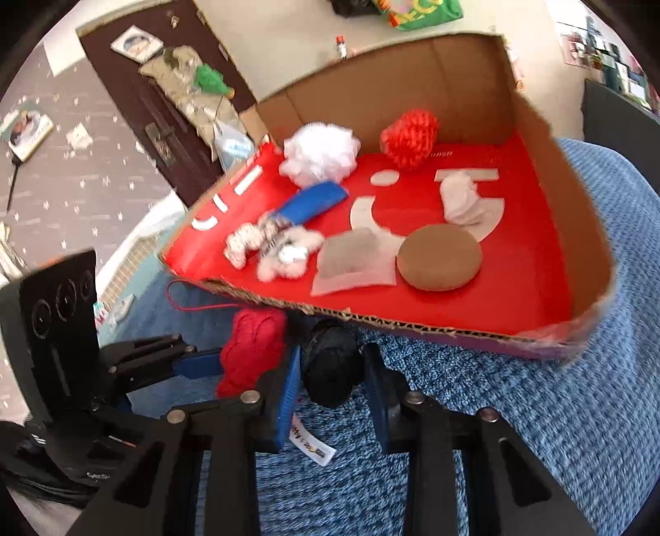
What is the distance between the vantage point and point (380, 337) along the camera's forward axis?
0.14m

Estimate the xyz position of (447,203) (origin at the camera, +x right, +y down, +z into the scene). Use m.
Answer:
(0.087, -0.062, 0.167)

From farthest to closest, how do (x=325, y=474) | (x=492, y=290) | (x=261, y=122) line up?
(x=261, y=122)
(x=492, y=290)
(x=325, y=474)

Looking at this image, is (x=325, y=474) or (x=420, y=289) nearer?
(x=325, y=474)

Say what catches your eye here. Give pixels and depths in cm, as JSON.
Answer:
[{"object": "black knitted pouch", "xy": [330, 367], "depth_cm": 11.1}]

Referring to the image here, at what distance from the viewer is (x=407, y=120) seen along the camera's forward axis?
214 mm

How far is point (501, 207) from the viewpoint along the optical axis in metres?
0.16

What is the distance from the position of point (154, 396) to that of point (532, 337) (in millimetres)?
287

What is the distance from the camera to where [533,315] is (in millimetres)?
98

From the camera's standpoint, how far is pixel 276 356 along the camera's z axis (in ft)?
0.43

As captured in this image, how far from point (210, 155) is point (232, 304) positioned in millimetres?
1261

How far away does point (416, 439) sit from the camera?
62 mm

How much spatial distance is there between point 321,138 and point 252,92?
1508 millimetres

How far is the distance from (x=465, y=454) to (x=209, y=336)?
212mm

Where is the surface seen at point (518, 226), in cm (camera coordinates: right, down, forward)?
(13.2, -4.2, 13.8)

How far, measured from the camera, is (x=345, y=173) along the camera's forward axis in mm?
267

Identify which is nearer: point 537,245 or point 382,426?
point 382,426

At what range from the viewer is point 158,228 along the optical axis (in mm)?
894
